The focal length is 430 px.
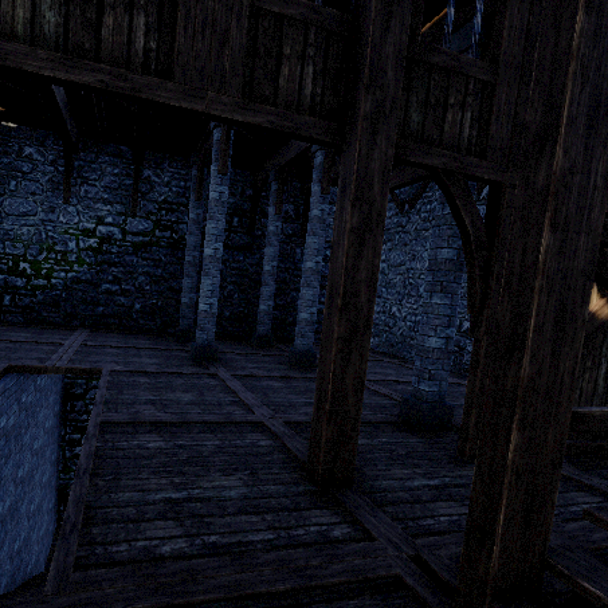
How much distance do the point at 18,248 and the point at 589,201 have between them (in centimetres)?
1491

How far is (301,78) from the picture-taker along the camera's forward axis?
3.75 metres

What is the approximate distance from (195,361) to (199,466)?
565 centimetres

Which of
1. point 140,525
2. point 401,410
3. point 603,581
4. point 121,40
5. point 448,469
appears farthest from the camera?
point 401,410

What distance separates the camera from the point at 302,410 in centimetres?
637

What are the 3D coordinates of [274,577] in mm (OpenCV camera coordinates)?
(-178, 1598, 2385)

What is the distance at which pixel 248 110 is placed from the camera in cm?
354

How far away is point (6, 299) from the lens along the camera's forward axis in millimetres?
12757

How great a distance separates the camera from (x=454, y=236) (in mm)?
6094

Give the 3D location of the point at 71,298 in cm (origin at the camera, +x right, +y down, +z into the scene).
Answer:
(-760, -15, 1344)

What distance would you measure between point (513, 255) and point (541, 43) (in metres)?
0.95

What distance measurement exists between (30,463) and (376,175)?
940cm

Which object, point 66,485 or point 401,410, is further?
point 66,485

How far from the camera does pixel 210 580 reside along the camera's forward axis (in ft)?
7.47

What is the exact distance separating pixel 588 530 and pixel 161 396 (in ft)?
16.9

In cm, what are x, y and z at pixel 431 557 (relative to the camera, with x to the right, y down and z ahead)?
(84, 170, 283)

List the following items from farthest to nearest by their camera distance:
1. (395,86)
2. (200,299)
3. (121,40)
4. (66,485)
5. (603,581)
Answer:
(66,485), (200,299), (395,86), (121,40), (603,581)

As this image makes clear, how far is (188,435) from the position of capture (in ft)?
15.2

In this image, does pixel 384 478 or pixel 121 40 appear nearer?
pixel 121 40

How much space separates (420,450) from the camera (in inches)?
204

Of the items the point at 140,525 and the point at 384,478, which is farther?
the point at 384,478

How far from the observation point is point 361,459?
4.60 meters

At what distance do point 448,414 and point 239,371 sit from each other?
439 centimetres
